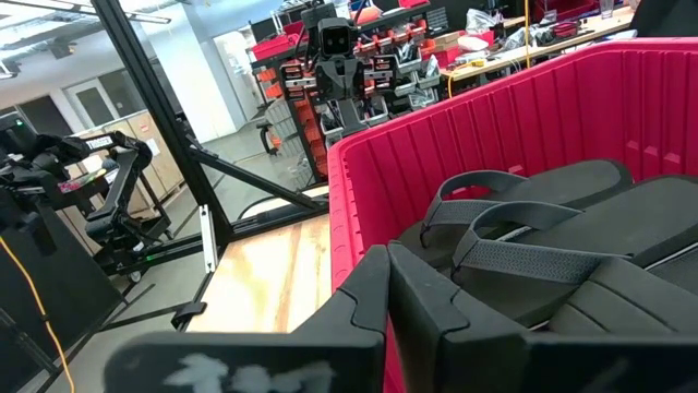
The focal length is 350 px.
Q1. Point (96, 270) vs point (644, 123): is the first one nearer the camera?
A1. Nope

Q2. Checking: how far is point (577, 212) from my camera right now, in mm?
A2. The camera depth at point (577, 212) is 343 millimetres.

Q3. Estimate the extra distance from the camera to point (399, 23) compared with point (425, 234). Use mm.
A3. Relative to point (425, 234), point (399, 23) is further back by 1715 millimetres.

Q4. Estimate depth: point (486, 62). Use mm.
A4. Point (486, 62) appears at a camera distance of 2261 millimetres.

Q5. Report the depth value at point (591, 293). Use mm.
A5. The distance from the camera to point (591, 293) is 267 millimetres.

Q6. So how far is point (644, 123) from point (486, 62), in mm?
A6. Going straight from point (644, 123) to point (486, 62) covers 2014 millimetres.

